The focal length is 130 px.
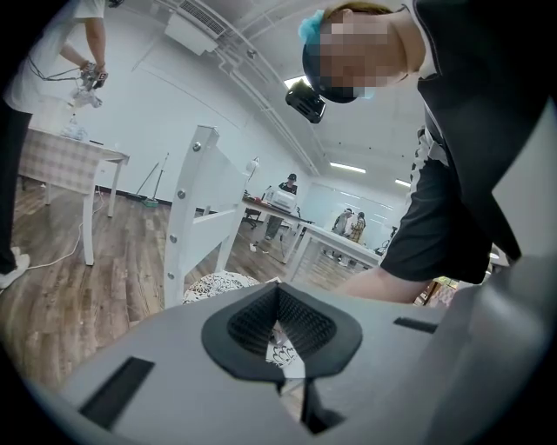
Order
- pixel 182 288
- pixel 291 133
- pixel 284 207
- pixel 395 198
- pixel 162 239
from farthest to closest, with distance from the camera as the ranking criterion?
pixel 395 198
pixel 291 133
pixel 284 207
pixel 162 239
pixel 182 288

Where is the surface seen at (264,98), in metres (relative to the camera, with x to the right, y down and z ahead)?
(-0.259, -2.493, 2.112)

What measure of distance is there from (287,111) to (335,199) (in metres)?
3.564

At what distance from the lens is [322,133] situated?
12.864 feet

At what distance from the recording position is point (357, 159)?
424.6 centimetres

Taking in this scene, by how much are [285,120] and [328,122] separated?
1.286 meters

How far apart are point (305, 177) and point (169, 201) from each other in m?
5.139

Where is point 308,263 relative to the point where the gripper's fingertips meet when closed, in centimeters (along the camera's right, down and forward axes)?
(35.7, 45.7, 133.1)

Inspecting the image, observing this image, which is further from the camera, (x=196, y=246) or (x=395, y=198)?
(x=395, y=198)

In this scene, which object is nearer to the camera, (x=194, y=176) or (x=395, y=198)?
(x=194, y=176)

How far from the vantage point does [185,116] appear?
1.720 metres

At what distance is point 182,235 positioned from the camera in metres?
0.152

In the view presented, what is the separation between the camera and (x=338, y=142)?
4061 mm

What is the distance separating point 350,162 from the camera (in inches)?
183.99

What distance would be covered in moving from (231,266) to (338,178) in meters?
5.229

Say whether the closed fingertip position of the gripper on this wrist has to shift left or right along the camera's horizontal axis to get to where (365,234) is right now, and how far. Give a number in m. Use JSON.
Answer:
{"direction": "right", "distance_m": 3.188}

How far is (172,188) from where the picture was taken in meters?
2.126

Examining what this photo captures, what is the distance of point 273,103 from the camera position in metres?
2.725

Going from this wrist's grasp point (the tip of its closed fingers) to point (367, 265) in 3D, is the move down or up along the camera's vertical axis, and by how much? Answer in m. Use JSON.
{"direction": "down", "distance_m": 0.234}

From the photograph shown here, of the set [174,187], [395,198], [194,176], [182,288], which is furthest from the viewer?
[395,198]

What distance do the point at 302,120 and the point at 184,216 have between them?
180.02 inches

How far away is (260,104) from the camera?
229.4cm

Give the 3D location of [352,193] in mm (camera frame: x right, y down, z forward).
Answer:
(2948, -1020, 4607)

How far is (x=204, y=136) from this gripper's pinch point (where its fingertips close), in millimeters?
187

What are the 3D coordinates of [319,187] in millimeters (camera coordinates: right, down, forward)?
(1838, -1386, 5353)

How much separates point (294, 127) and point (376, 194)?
3.739m

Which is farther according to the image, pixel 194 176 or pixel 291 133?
pixel 291 133
